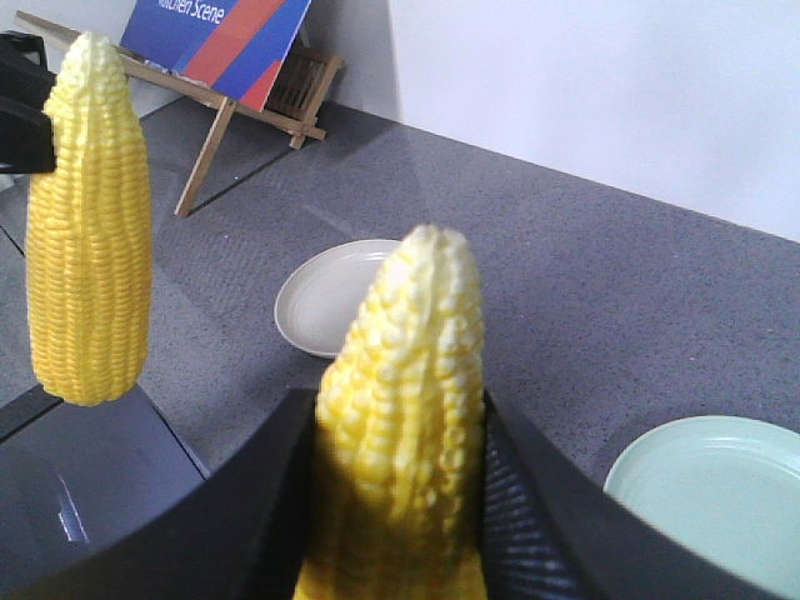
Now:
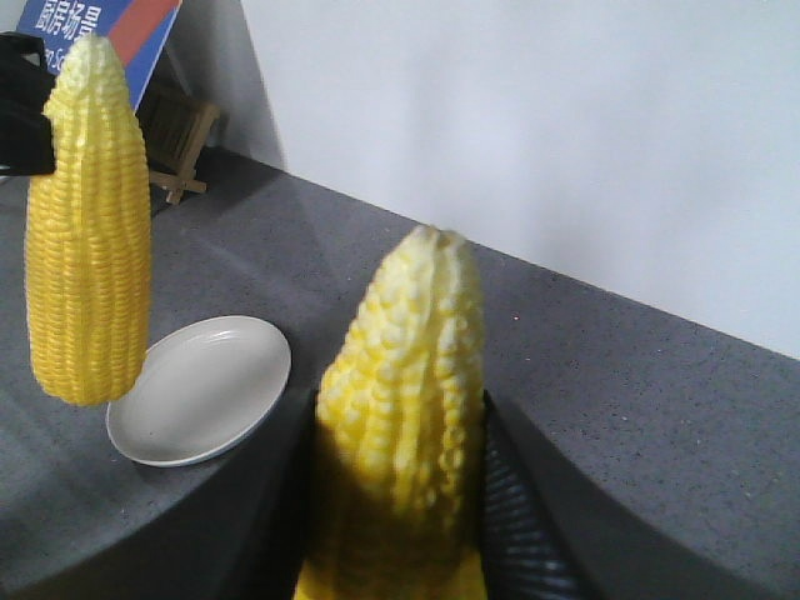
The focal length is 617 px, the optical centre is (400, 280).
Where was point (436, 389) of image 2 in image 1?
moved
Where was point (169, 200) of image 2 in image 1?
[292, 145]
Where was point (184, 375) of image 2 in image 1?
[336, 287]
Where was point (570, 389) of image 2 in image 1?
[710, 301]
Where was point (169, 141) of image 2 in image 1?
[292, 93]
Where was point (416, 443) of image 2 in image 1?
moved
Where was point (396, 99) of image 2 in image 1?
[535, 42]
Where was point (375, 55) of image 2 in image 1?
[518, 0]
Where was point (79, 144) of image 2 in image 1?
moved
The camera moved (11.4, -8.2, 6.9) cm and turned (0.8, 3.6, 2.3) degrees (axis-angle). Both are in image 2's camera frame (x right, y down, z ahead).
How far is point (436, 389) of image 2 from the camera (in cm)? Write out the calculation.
In image 1: it moved, so can't triangulate
Depth ≈ 9.7 cm
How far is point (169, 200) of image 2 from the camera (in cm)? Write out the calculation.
In image 1: (292, 145)
Lens distortion: small
Without the rotation = (292, 145) rotated by (-0.8, -3.6, -2.3) degrees = (247, 158)
Disparity in x = 247 - 169 = 78 px
Pixels from centre = 247 - 400 = -153 px
Depth = (focal length * move right - pixels from centre * move ahead) / disparity = (617 * 11.4 - (-153) * 6.9) / 78 = (7033.8 - (-1055.7)) / 78 = 8089.5 / 78 = 103.7 cm
